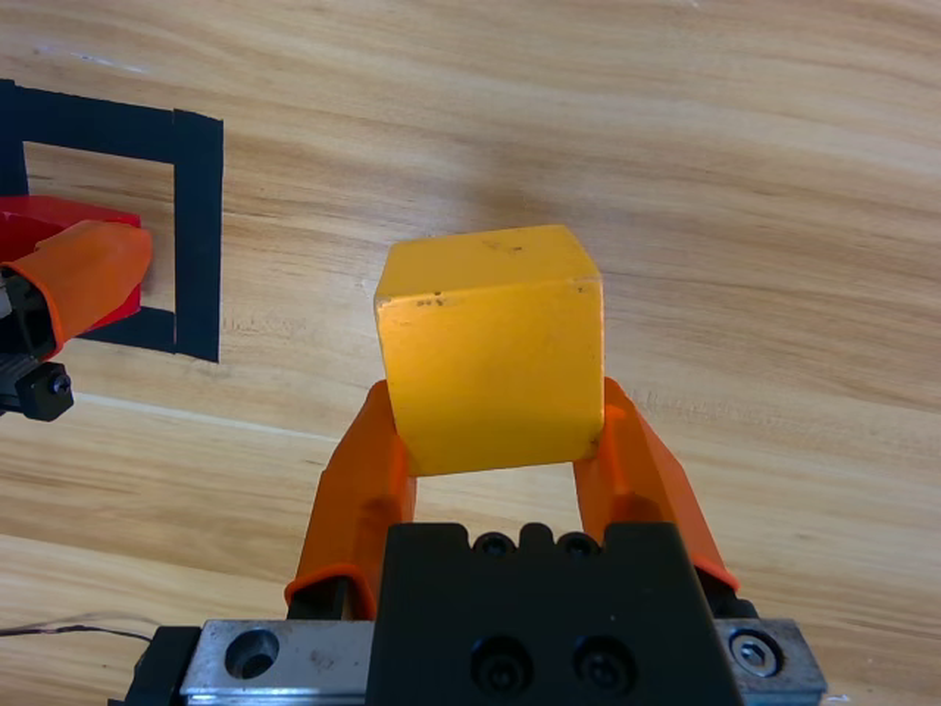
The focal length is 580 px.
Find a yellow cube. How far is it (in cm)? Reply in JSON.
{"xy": [491, 316], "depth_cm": 11.1}
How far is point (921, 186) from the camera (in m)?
0.21
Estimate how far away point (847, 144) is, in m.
0.21
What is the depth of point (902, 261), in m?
0.23
